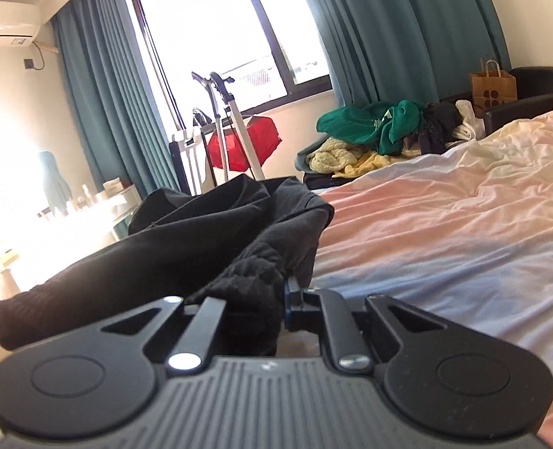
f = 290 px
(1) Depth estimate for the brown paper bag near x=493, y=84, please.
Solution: Maybe 115.1 centimetres.
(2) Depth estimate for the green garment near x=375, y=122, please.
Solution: Maybe 149.2 centimetres.
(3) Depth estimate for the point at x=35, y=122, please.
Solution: Maybe 150.6 centimetres.
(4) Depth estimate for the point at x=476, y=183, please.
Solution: Maybe 49.1 centimetres.
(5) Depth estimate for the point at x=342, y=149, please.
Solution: Maybe 151.1 centimetres.
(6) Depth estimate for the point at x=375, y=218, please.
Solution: Maybe 52.0 centimetres.
